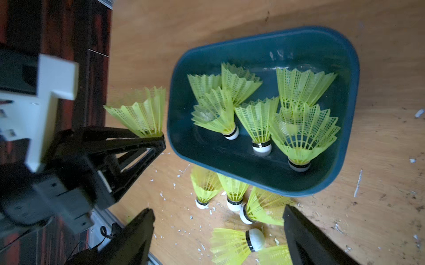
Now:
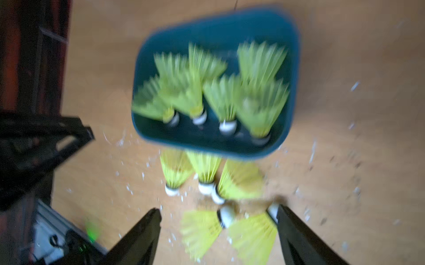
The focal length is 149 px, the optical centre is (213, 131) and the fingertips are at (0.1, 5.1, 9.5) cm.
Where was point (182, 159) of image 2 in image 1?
[211, 176]
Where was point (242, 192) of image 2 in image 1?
[272, 217]
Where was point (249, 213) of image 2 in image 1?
[279, 239]
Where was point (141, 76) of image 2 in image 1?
[176, 92]
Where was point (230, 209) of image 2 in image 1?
[258, 231]
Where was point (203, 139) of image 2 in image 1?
[234, 158]
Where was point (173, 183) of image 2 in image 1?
[203, 199]
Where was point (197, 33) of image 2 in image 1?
[231, 49]
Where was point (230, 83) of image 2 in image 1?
[266, 106]
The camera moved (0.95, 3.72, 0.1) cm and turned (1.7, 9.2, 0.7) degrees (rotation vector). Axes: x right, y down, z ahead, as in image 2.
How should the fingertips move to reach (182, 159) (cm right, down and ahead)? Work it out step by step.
Match in image 1: (211, 176)
Lens distortion: small, but non-square pixels can throw off triangulation
Depth by eye ~ 23.9 cm
Right of the camera ~ -5.1 cm
Down from the camera ~ 4.3 cm
Offset = (right, down, depth) - fingertips = (-5.1, 4.3, 23.9) - (0.1, 5.1, 9.5) = (-5.2, -0.8, 14.4) cm
Between the fingers? no
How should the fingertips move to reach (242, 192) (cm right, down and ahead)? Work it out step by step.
Match in image 1: (272, 217)
Lens distortion: small
Without the rotation = (272, 217) rotated by (-1.7, -9.2, -0.7) degrees = (248, 218)
Disparity in y = 218 - 192 = 26 px
Pixels from centre = 218 - 131 = 87 px
Depth = (focal length * move down - pixels from centre * move ahead) / disparity = (149 * 3.72 - 87 * 0.1) / 26 = (554.28 - 8.7) / 26 = 545.58 / 26 = 21.0 cm
Right of the camera ~ 4.1 cm
Down from the camera ~ 8.1 cm
Offset = (right, down, depth) - fingertips = (4.1, 8.1, 21.0) - (0.1, 5.1, 9.5) = (4.0, 3.0, 11.5) cm
Between the fingers? no
